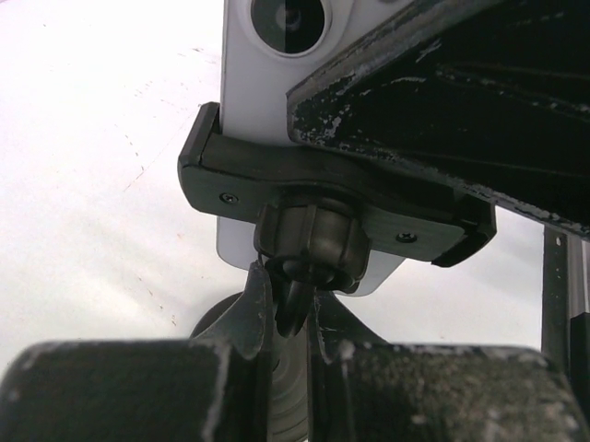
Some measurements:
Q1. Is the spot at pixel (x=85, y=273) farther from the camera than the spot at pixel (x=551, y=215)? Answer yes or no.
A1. Yes

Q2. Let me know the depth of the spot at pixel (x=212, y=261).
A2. 30.8 cm

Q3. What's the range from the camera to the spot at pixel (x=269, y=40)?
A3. 7.7 cm

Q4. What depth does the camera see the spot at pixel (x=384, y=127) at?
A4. 7.8 cm

